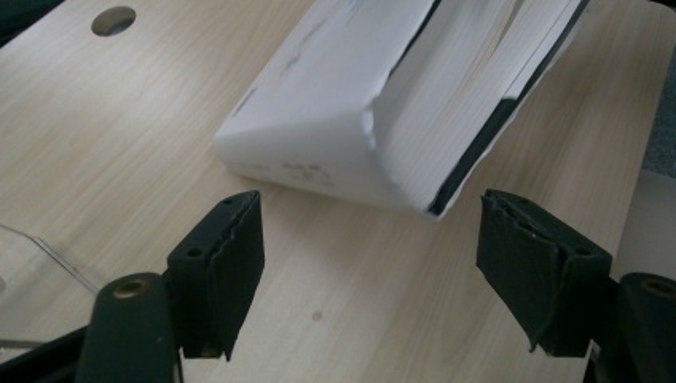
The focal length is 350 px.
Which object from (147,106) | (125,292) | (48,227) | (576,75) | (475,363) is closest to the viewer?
(125,292)

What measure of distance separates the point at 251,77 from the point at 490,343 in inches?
11.32

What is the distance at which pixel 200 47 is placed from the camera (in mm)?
348

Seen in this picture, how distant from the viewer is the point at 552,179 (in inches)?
9.83

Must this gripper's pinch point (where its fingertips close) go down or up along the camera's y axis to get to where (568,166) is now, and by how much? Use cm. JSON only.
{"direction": "up", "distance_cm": 2.4}

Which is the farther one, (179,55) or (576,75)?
(179,55)

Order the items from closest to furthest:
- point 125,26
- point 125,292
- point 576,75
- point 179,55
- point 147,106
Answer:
point 125,292 < point 576,75 < point 147,106 < point 179,55 < point 125,26

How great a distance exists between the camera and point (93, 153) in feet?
0.984

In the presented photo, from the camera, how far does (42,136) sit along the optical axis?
0.315 metres

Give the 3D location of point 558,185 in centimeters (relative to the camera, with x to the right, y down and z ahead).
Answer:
(16.0, -0.4, 24.7)

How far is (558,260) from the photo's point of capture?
6.9cm

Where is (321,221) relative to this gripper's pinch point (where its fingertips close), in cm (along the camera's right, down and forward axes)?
(-2.2, 1.5, 13.8)

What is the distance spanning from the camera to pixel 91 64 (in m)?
0.353

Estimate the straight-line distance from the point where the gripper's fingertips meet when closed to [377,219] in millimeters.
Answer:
136

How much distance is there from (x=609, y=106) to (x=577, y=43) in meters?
0.072

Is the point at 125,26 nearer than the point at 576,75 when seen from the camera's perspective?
No

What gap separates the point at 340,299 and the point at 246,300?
0.486 ft

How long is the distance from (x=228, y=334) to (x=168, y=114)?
11.34 inches

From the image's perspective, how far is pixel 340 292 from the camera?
0.744 feet

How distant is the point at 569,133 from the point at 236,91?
281mm

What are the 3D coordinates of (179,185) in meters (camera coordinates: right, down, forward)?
(-0.126, -0.004, 0.276)

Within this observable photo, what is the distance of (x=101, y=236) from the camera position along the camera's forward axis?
0.859ft

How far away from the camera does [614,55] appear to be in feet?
0.978

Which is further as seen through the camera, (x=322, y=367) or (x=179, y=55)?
(x=179, y=55)

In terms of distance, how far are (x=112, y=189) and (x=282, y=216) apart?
5.82 inches

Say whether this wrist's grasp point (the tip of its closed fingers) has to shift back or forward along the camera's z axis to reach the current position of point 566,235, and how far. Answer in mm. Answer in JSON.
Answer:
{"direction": "back", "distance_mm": 39}

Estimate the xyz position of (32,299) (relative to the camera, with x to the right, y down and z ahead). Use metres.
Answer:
(-0.216, 0.077, 0.244)
